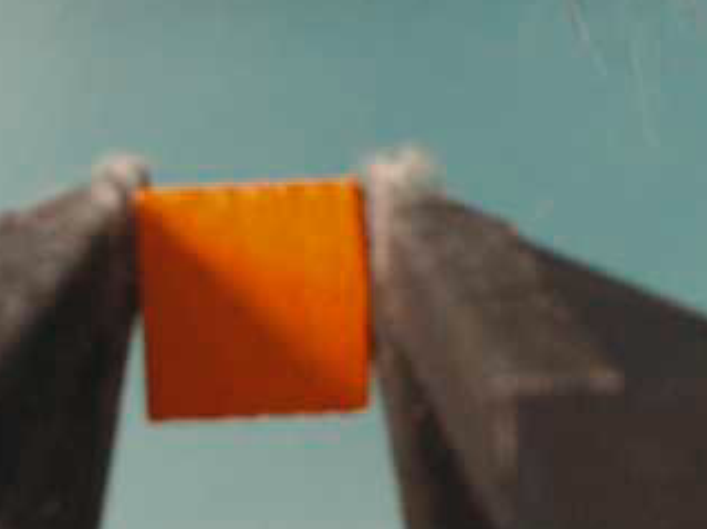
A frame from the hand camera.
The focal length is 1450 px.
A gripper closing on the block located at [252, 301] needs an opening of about one inch.
